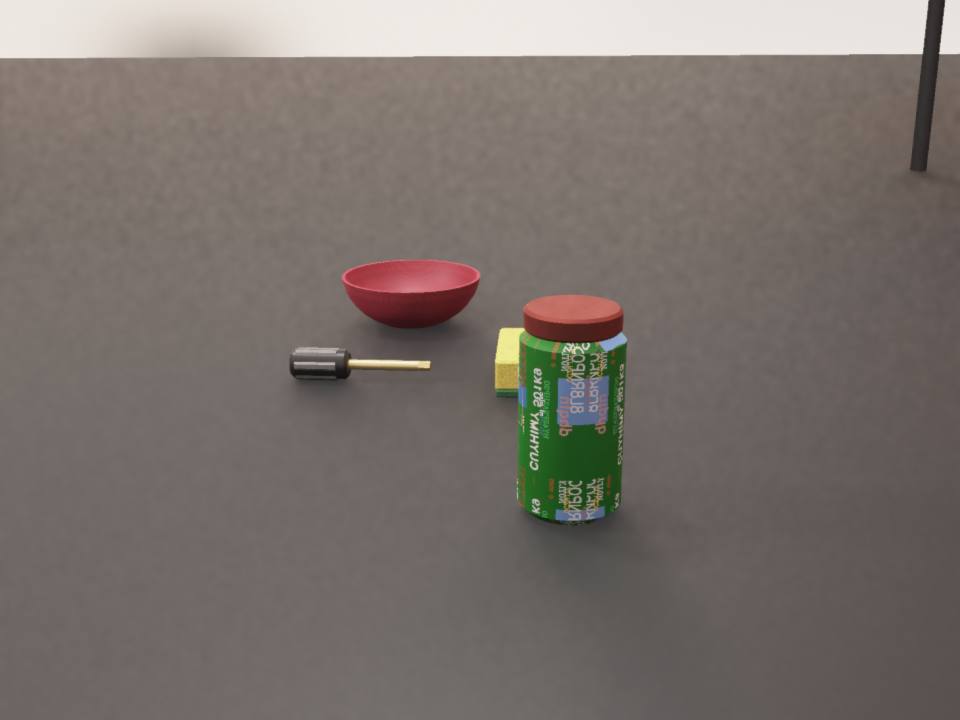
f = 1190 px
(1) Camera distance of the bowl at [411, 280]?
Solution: About 1257 mm.
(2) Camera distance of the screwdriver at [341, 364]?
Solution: About 1013 mm.
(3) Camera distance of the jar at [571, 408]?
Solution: About 724 mm.
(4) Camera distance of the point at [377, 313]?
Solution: About 1154 mm.
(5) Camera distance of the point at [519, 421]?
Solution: About 756 mm.
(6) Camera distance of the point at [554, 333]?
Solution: About 715 mm.
